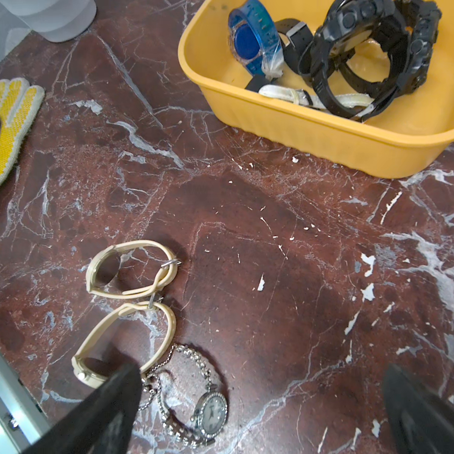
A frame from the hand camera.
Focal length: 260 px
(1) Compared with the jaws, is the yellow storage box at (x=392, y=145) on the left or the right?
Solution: right
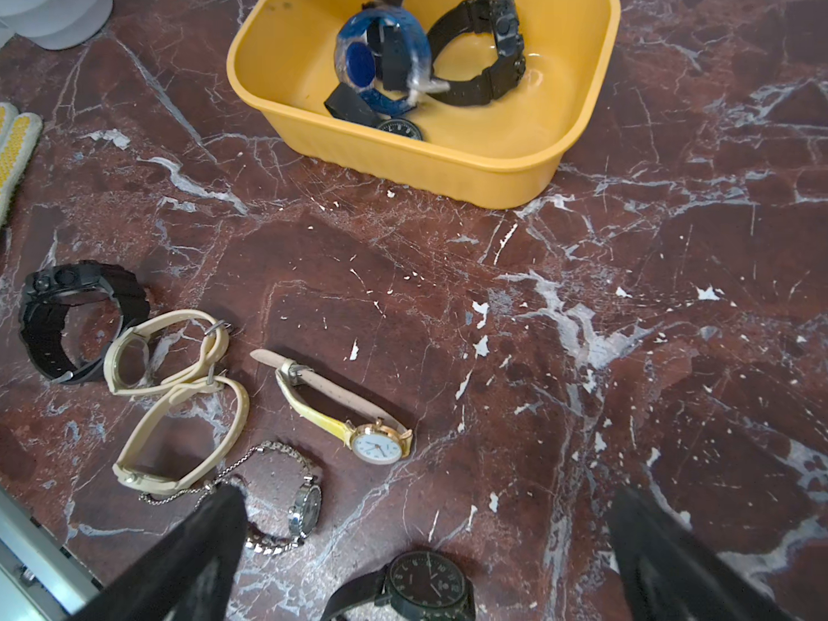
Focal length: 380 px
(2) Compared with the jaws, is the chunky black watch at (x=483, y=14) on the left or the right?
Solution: right
